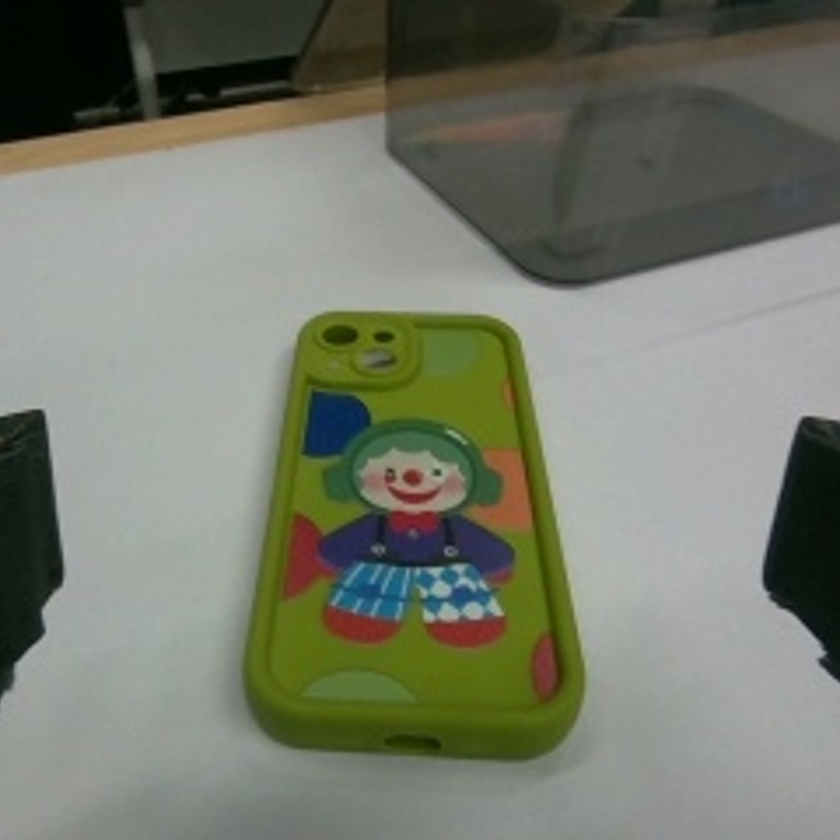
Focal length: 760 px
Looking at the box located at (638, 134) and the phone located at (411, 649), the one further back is the box.
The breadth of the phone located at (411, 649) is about 3 inches.
